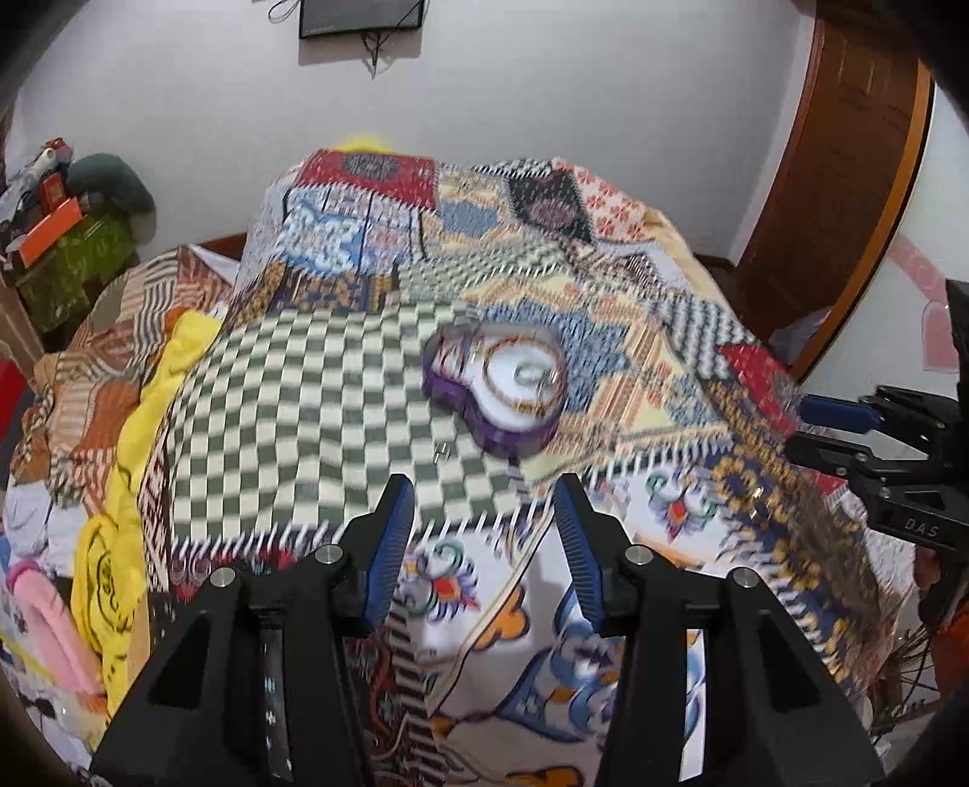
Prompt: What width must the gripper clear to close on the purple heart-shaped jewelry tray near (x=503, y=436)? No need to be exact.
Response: Around 9 centimetres, I'd say.

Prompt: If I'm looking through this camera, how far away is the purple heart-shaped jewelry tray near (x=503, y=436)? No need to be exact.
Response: Around 22 centimetres.

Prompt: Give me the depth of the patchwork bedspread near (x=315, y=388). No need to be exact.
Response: Close to 24 centimetres.

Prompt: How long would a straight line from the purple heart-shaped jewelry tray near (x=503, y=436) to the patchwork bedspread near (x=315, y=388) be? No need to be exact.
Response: approx 13 centimetres

